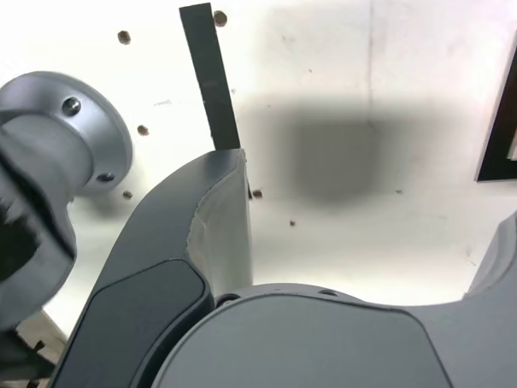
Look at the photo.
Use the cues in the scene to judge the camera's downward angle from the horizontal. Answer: 52 deg
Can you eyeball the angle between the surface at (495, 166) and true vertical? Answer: 90 deg
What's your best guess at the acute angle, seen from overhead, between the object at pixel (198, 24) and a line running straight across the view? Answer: 81 deg
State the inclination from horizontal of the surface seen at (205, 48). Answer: 0 deg
